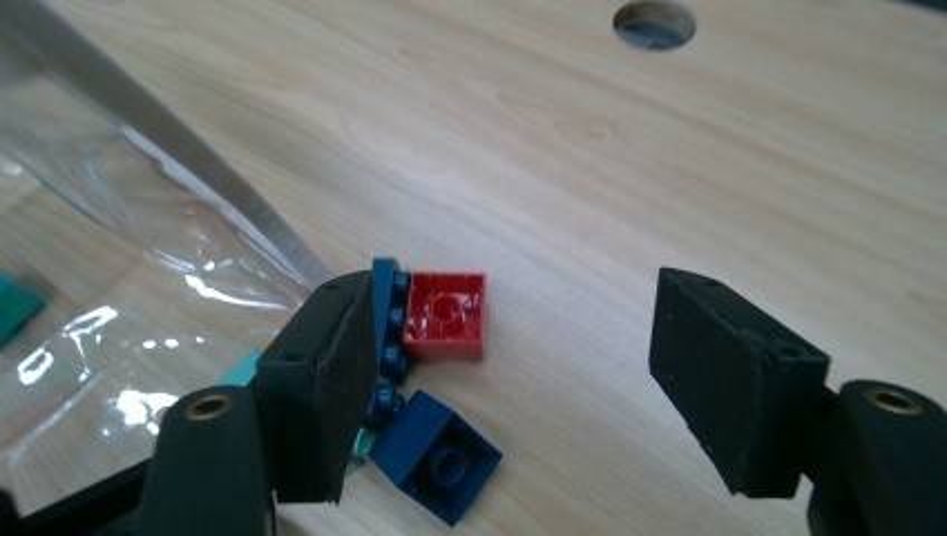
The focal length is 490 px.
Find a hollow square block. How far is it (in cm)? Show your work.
Position in the image: (432, 452)
Opposite edges: (391, 422), (478, 492)
Size in pixels = sqrt((478 - 391)^2 + (492 - 422)^2) = 112 px
True size: about 4.1 cm
Distance = focal length * true size / size in pixels = 490 * 4.1 / 112 = 17.9 cm
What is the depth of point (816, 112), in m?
0.254
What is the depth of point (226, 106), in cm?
29.5
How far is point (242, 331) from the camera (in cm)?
22.5
